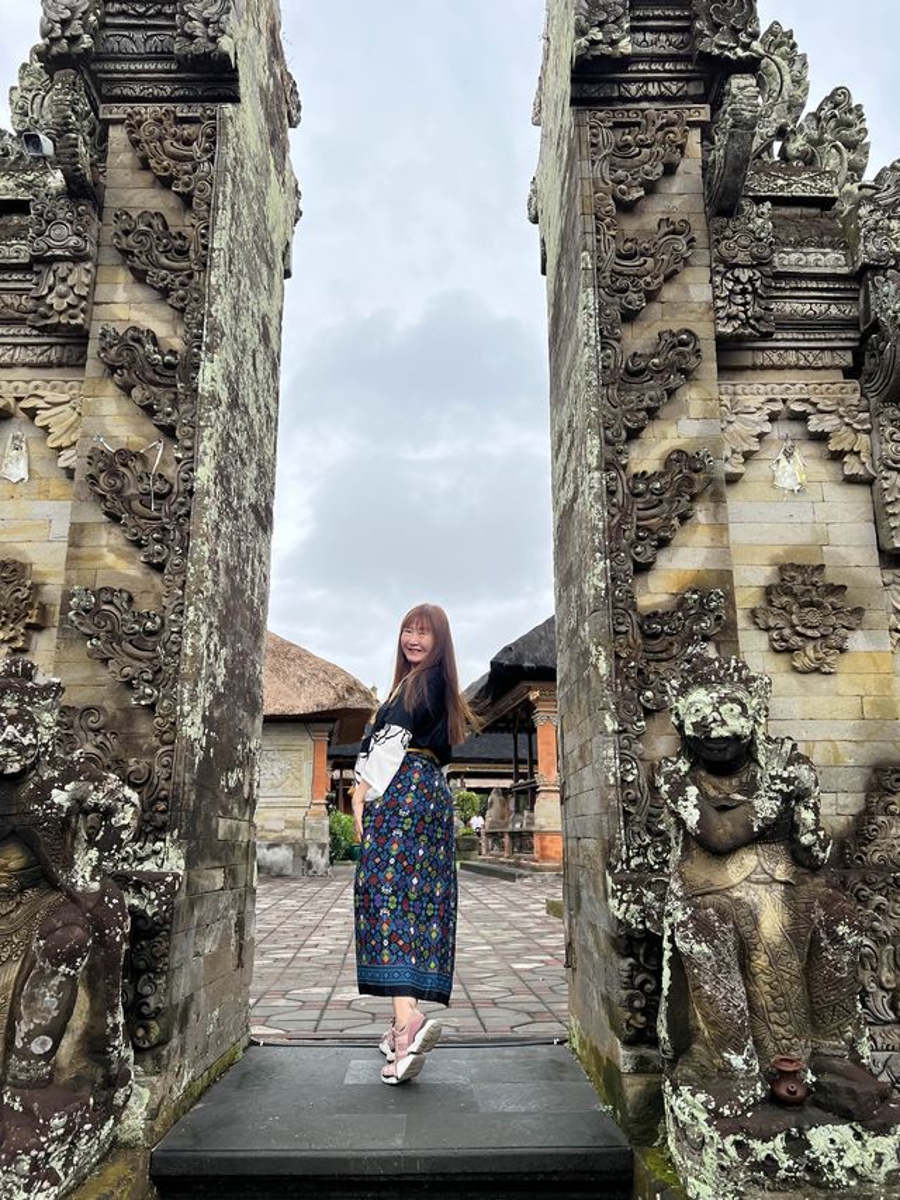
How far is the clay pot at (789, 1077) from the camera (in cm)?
274.4
